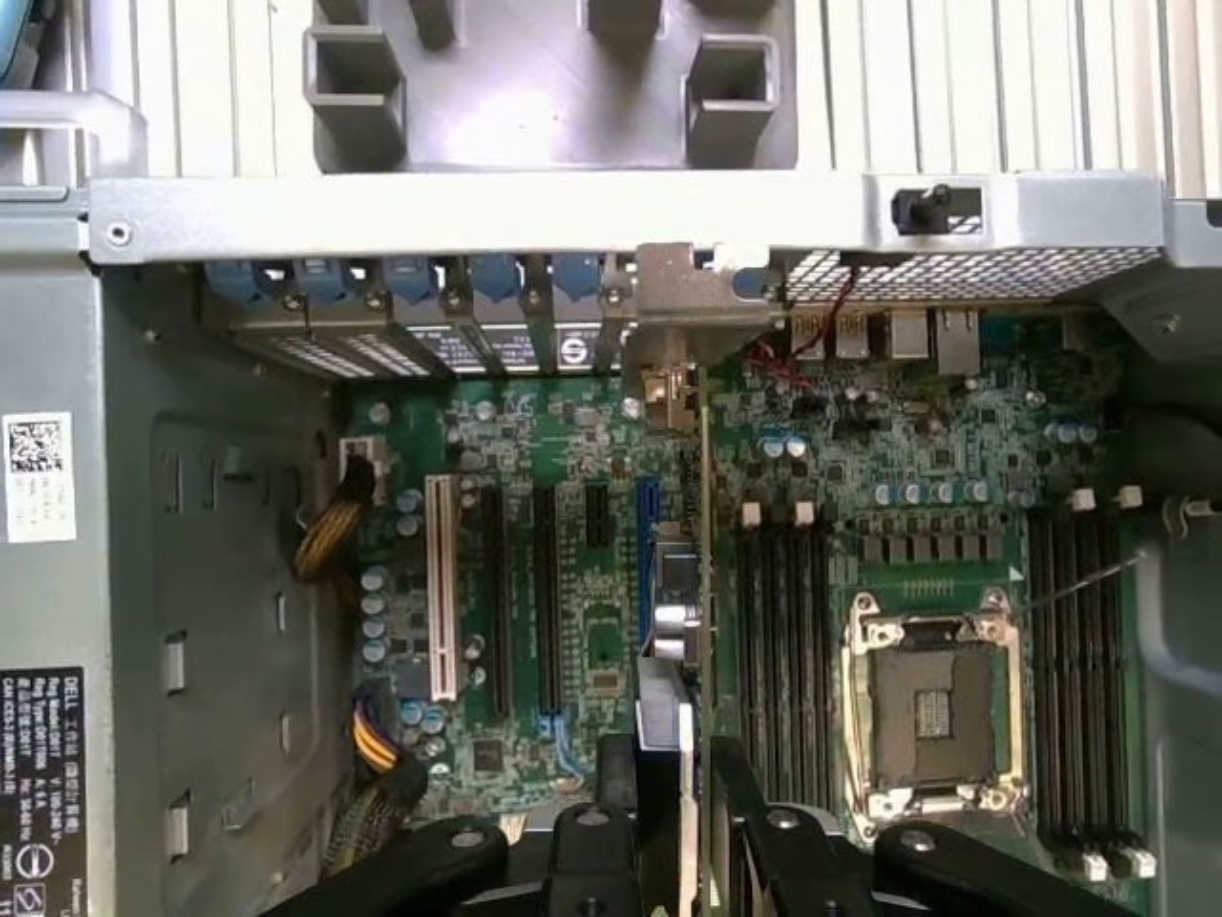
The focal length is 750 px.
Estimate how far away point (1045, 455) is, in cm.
31.4
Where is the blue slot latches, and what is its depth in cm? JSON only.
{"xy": [493, 285], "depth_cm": 18.4}
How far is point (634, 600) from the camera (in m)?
0.303
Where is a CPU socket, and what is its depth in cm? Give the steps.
Position in the image: (930, 709)
Endpoints: (845, 718), (1023, 711)
Size in the image = sqrt((1023 - 845)^2 + (718 - 711)^2) = 178 px
Actual size ≈ 7.6 cm
Depth = focal length * actual size / size in the image = 750 * 7.6 / 178 = 32.0 cm
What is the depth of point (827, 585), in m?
0.302
